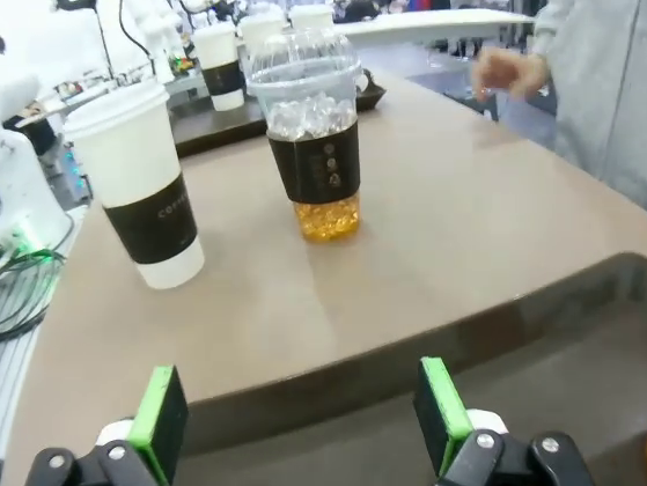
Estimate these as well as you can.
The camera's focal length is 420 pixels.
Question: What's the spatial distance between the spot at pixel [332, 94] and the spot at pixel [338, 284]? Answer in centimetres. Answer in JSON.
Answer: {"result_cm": 14.2}

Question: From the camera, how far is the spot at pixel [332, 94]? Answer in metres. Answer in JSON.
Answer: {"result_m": 0.290}

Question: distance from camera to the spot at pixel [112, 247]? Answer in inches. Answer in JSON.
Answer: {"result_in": 17.0}

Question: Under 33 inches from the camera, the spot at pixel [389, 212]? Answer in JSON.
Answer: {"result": true}

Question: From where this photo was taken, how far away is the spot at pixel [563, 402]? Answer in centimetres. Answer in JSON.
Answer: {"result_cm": 19.5}

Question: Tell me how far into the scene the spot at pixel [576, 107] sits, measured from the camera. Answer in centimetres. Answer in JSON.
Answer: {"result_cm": 44.4}

